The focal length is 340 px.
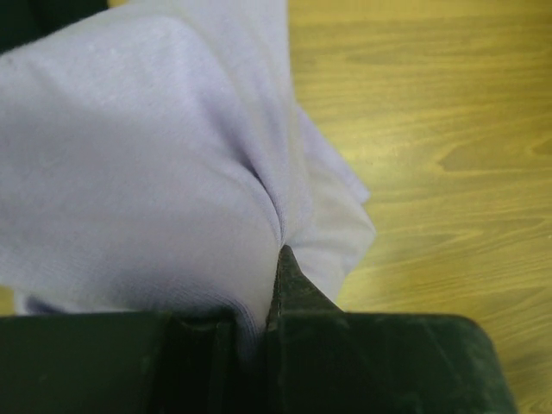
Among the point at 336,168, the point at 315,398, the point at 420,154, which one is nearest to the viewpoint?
the point at 315,398

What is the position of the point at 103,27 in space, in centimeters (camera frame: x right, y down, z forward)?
(-10.4, -11.0, 19.8)

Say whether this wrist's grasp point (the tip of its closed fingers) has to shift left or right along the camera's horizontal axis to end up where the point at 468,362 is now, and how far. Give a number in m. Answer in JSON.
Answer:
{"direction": "right", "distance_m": 0.023}

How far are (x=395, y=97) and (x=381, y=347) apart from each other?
297 millimetres

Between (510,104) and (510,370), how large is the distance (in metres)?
0.272

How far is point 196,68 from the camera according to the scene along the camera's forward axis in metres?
0.207

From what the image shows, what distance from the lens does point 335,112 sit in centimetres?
28.1

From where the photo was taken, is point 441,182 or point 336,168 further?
point 441,182

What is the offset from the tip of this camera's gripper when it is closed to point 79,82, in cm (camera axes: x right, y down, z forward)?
(-10.5, -8.9, 3.8)

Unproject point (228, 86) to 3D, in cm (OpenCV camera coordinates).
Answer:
(-3.1, -8.0, 21.4)

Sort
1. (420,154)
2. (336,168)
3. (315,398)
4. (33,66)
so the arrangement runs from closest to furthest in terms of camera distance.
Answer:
(315,398) → (33,66) → (336,168) → (420,154)

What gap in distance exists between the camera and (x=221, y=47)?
21.6 centimetres

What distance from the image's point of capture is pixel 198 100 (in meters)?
0.210

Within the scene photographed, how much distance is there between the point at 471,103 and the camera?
30.9cm

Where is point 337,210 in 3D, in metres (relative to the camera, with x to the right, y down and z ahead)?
(0.045, -0.001, 0.259)

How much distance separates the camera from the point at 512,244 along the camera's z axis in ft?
1.101

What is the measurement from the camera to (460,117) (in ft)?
1.010

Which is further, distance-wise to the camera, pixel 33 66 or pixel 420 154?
pixel 420 154

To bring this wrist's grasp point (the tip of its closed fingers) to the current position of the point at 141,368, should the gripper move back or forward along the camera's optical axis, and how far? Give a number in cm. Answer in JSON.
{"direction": "back", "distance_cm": 11.7}

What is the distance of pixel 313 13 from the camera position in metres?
0.268

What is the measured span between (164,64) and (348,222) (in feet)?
0.553

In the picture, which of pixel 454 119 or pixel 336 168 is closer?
pixel 336 168

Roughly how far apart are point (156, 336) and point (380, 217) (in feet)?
0.932

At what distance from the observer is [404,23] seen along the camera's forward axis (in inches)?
11.28

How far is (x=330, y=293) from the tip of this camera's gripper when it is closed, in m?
0.132

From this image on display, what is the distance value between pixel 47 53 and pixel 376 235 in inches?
10.53

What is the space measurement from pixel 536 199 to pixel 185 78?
13.77 inches
